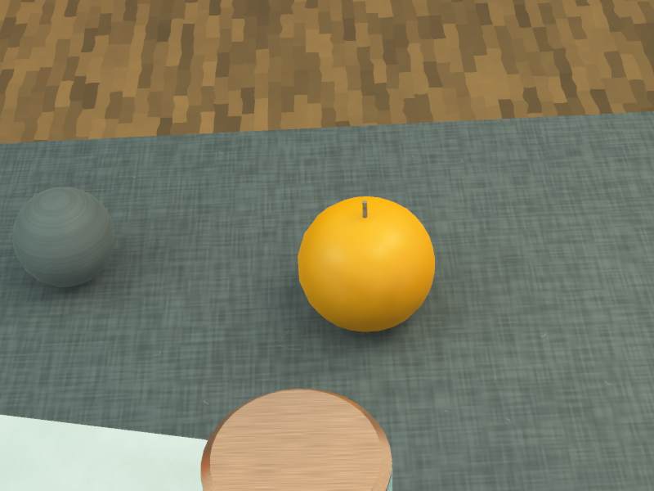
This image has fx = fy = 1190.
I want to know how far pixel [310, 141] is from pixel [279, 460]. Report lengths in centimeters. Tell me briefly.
A string stretched from pixel [310, 141] to pixel [279, 460] would measure 35.7 cm.

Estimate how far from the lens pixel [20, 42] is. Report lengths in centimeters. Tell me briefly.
Measured from the camera, pixel [20, 42] is 254.0 cm away.

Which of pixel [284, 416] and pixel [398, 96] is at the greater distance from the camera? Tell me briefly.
Looking at pixel [284, 416] and pixel [398, 96], the one further back is pixel [398, 96].

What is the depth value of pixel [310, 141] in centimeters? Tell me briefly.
Pixel [310, 141] sits 78.0 cm from the camera.

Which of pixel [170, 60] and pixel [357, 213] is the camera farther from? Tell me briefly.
When pixel [170, 60] and pixel [357, 213] are compared by camera distance, the farther is pixel [170, 60].

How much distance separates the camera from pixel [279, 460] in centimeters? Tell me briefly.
Pixel [279, 460] has a depth from the camera of 45.6 cm.

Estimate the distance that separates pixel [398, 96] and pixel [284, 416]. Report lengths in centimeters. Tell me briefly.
The segment joining pixel [398, 96] and pixel [284, 416] has a length of 191.0 cm.

